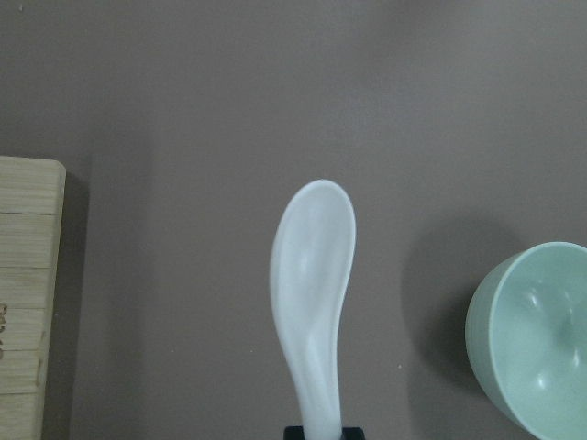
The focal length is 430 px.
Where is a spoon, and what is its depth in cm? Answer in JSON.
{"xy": [313, 252], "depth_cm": 17.2}
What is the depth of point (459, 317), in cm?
32.6
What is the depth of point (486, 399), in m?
0.32
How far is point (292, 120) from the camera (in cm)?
31.7
